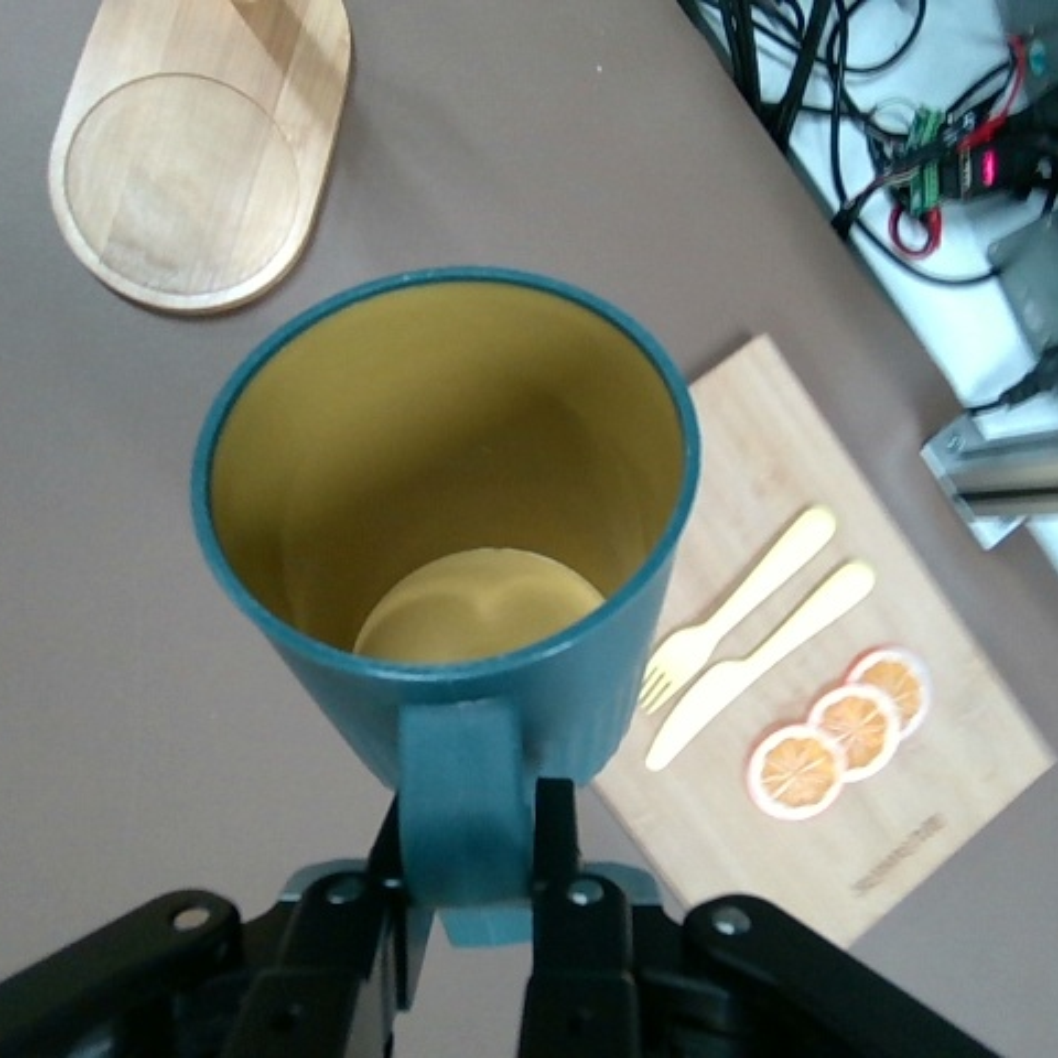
Prompt: need width of the teal handle
In centimeters, please. Roughly is fine.
Response: 2 centimetres.

Prompt: Length of the straight line joining the cup located at (446,472) and the teal handle located at (466,783)? In centimeters, please. Roughly is fine.
Response: 9 centimetres.

Prompt: Please tell me the depth of the teal handle as seen from the camera. In centimeters, please. Roughly is fine.
Response: 12 centimetres.

